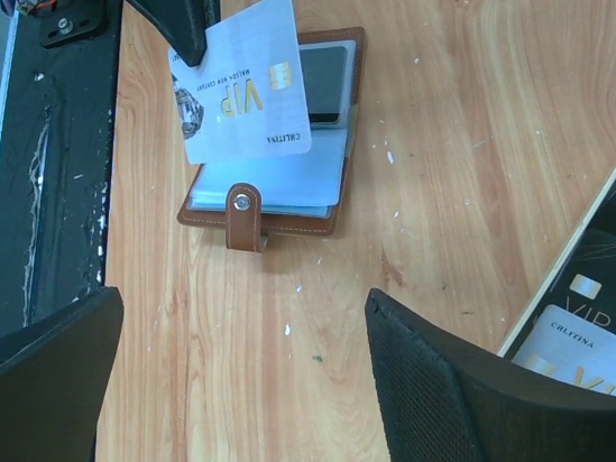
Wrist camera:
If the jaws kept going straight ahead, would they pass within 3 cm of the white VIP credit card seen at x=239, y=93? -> yes
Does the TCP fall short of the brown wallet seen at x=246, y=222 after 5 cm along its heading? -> yes
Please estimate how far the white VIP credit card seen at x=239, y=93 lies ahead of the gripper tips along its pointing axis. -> Something like 8.5 cm.
